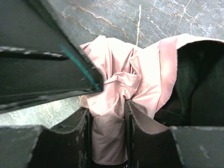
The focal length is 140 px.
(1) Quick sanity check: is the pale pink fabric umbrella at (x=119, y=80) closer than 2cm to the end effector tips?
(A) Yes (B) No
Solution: B
